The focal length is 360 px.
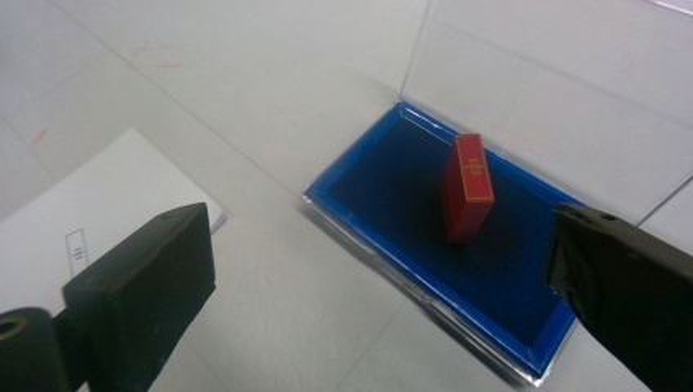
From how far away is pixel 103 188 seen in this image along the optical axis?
221mm

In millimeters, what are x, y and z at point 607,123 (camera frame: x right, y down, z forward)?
(157, -43, 212)

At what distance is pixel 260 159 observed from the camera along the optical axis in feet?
0.730

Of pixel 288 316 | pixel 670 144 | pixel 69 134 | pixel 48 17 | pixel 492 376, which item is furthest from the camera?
pixel 48 17

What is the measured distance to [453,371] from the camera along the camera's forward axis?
0.156m

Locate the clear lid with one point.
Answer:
(554, 98)

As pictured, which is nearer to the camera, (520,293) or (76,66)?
(520,293)

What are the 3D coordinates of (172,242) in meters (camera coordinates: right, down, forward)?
(-0.037, 0.010, 0.075)

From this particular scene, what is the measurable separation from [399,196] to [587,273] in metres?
0.108

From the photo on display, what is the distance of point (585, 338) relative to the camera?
158 mm

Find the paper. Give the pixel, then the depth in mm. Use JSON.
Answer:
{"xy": [90, 227], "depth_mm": 208}

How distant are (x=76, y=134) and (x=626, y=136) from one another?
35.7 centimetres

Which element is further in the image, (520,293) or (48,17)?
(48,17)

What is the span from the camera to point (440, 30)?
0.874 ft

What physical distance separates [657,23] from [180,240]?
0.334 meters

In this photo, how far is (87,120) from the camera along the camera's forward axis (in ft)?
0.834

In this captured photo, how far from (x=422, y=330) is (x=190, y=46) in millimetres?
271

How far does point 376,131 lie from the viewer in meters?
0.204

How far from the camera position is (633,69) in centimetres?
23.0

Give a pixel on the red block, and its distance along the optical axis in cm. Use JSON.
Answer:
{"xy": [468, 188], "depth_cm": 13.5}
